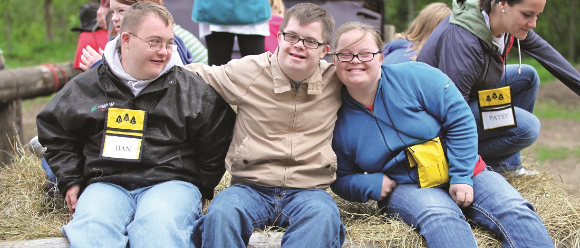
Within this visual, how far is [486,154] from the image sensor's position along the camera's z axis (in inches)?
133

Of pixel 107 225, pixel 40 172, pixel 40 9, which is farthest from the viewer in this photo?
pixel 40 9

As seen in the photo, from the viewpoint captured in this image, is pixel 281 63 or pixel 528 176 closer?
pixel 281 63

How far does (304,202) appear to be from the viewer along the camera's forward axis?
7.81 ft

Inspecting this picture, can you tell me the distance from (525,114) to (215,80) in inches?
76.3

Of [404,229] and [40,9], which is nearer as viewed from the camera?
[404,229]

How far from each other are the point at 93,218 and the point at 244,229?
627 millimetres

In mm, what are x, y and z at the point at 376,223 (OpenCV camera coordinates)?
(420, 484, 2639)

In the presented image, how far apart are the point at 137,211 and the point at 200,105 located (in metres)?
0.56

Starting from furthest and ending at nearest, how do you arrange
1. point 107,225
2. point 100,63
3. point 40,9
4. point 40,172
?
point 40,9 → point 40,172 → point 100,63 → point 107,225

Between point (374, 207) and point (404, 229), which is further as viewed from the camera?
point (374, 207)

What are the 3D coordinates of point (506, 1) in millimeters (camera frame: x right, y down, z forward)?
(1166, -656, 2926)

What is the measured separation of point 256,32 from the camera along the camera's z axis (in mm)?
3727

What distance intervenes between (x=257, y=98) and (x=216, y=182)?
0.50 metres

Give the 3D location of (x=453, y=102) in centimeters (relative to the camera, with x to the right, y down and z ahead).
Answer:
(77, -10, 257)

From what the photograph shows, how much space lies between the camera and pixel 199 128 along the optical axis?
2.57 meters

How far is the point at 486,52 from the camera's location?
305 cm

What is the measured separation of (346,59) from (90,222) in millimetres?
1319

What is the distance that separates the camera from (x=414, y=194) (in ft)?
8.35

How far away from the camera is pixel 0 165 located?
4789mm

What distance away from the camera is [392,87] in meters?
2.63

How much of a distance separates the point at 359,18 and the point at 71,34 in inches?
672

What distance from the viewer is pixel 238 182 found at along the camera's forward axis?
2.60 metres
